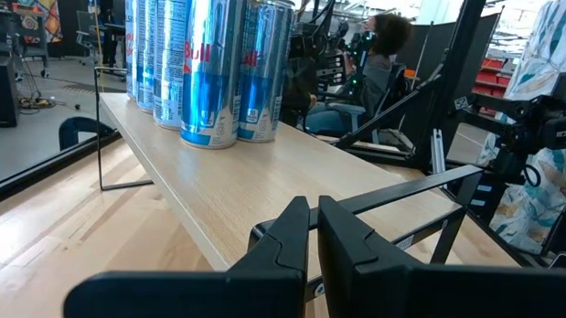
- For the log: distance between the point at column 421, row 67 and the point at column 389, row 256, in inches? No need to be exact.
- 187 inches
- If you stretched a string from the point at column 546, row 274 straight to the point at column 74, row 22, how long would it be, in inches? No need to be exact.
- 273 inches
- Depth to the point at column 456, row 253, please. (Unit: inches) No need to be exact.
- 17 inches
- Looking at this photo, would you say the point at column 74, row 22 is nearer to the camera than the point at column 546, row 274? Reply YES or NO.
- NO
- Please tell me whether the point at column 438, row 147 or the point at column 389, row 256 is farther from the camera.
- the point at column 438, row 147
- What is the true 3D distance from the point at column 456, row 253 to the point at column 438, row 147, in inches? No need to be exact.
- 14 inches
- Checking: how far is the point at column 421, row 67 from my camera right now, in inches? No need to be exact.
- 165 inches
